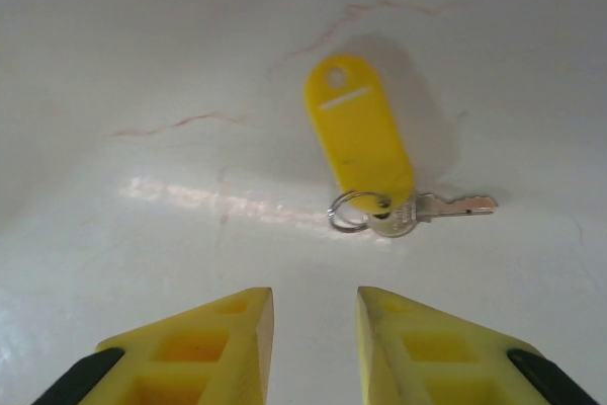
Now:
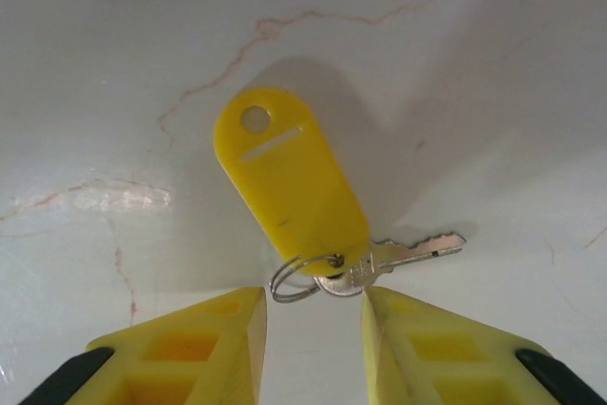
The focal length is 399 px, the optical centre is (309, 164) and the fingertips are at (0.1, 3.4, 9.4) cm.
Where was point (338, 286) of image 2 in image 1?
[383, 226]
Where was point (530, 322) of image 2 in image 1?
[556, 299]
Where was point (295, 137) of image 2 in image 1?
[363, 95]
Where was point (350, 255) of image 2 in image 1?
[396, 199]
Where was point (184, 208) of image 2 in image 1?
[276, 142]
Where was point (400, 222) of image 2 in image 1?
[442, 179]
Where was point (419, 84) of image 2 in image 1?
[465, 64]
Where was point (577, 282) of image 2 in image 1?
[604, 267]
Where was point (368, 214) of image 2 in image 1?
[415, 168]
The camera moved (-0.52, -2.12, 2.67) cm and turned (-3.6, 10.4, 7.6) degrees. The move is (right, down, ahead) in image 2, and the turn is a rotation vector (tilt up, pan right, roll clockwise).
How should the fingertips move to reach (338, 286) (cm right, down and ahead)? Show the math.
Same point in image 1: (383, 226)
Lens distortion: small
Corrected for the turn = (383, 226) rotated by (3.6, -10.4, -7.6) degrees = (315, 194)
Parallax in y = 194 - 286 = -92 px
Pixels from centre = 194 - 164 = 30 px
Depth = (focal length · move down - pixels from centre · move ahead) / parallax = (399 · (-2.12) - 30 · 2.67) / (-92) = (-845.88 - 80.1) / (-92) = -925.98 / (-92) = 10.1 cm
Right of the camera = (x - centre x) · depth / focal length = (338 - 309) · 10.1 / 399 = 0.7 cm
Down from the camera = (y - centre y) · depth / focal length = (286 - 164) · 10.1 / 399 = 3.1 cm
From the fingertips = (right, down, depth) - fingertips = (0.7, 3.1, 10.1) - (0.1, 3.4, 9.4) = (0.6, -0.3, 0.7) cm
Between the fingers? maybe
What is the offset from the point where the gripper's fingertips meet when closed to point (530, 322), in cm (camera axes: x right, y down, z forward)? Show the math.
Same point in image 1: (556, 299)
Lens distortion: small
Corrected for the turn = (556, 299) rotated by (3.6, -10.4, -7.6) degrees = (474, 235)
Parallax in y = 235 - 322 = -87 px
Pixels from centre = 235 - 164 = 71 px
Depth = (focal length · move down - pixels from centre · move ahead) / parallax = (399 · (-2.12) - 71 · 2.67) / (-87) = (-845.88 - 189.57) / (-87) = -1035.45 / (-87) = 11.9 cm
Right of the camera = (x - centre x) · depth / focal length = (530 - 309) · 11.9 / 399 = 6.6 cm
Down from the camera = (y - centre y) · depth / focal length = (322 - 164) · 11.9 / 399 = 4.7 cm
From the fingertips = (right, down, depth) - fingertips = (6.6, 4.7, 11.9) - (0.1, 3.4, 9.4) = (6.5, 1.3, 2.5) cm
Between the fingers? no
